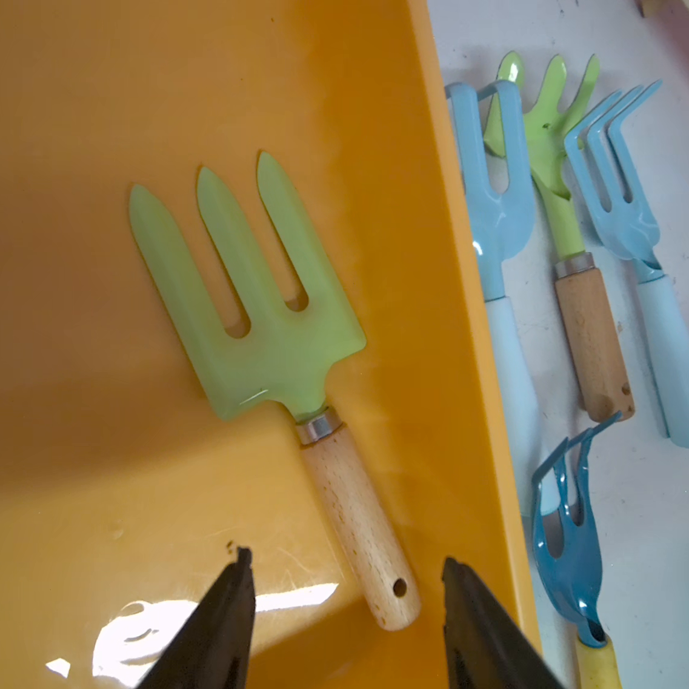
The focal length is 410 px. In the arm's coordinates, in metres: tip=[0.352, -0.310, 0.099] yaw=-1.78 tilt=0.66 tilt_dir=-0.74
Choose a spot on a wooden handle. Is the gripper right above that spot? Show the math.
Wooden handle: pixel (332, 460)
Spot straight below the gripper: (273, 504)
Error right in the picture: about 0.020 m
Error up in the picture: about 0.018 m
Picture right, in the arm's axes = (cos(yaw), sin(yaw)) = (cos(-1.78), sin(-1.78)) = (-0.208, -0.978)
Picture up, in the arm's axes = (-sin(yaw), cos(yaw)) = (0.978, -0.208)
Move = error right * picture right + error up * picture up = 0.020 * (-0.208, -0.978) + 0.018 * (0.978, -0.208) = (0.013, -0.023) m
New position = tip + move = (0.352, -0.310) + (0.013, -0.023) = (0.365, -0.333) m
Distance to move = sqrt(0.013^2 + (-0.023)^2) = 0.026 m
Lined up (within 0.02 m)? 0.026 >= 0.02, so no
